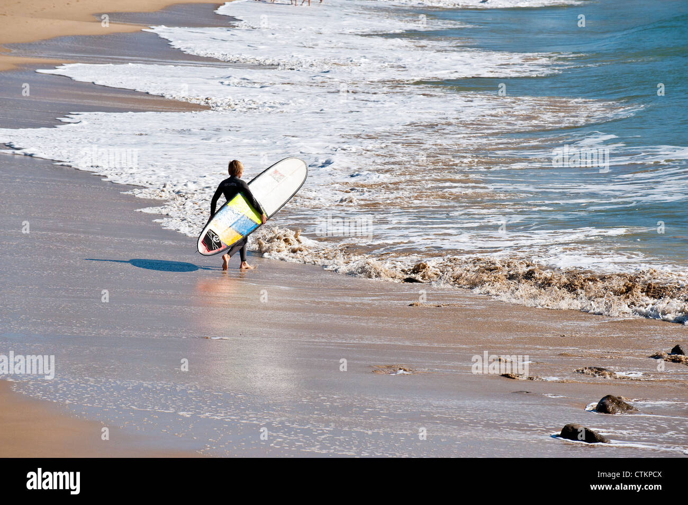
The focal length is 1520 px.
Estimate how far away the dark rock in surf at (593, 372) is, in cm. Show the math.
Endpoints: (575, 369), (616, 374)
True size: about 29.4 cm
Apparent size = sqrt((616 - 575)^2 + (374 - 369)^2) = 41 px
Distance from the camera = focal length * true size / apparent size = 1520 * 29.4 / 41 = 1090.0 cm
